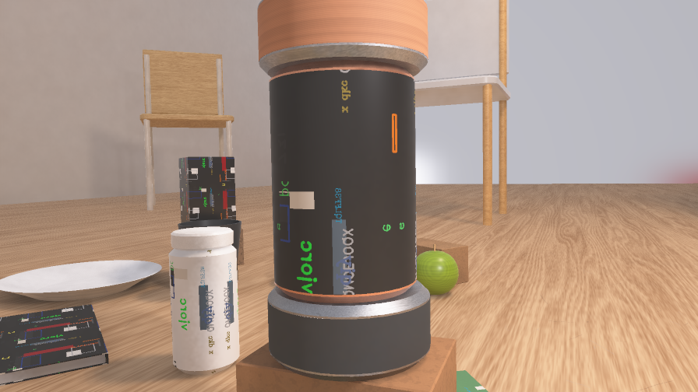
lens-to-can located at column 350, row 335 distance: 8.4 inches
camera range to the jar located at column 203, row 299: 16.8 inches
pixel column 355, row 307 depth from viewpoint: 8.5 inches
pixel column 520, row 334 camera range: 20.6 inches
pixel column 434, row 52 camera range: 75.6 inches
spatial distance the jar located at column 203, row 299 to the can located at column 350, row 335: 9.9 inches
